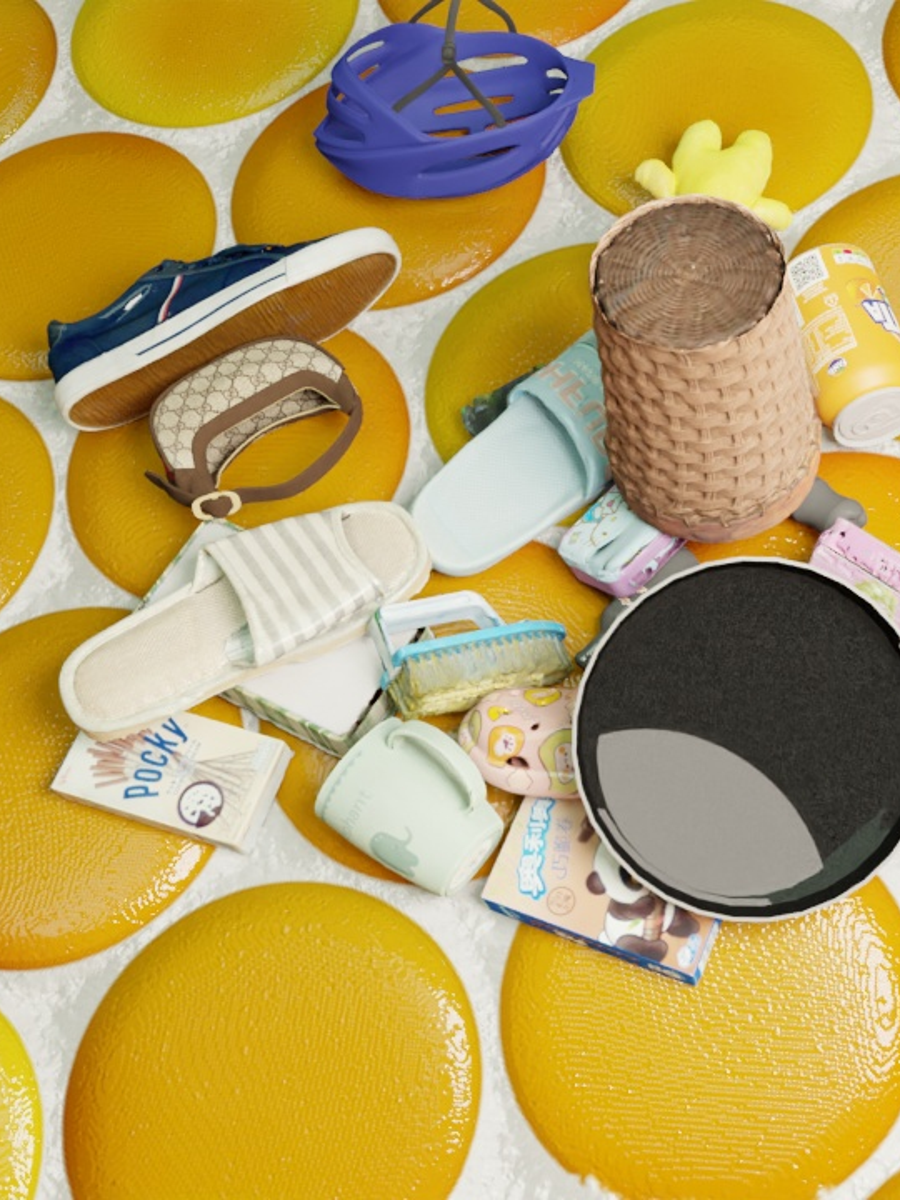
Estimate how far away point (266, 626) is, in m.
1.034
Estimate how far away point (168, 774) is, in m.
1.065
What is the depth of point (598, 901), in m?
0.984
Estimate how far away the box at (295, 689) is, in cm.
110.4
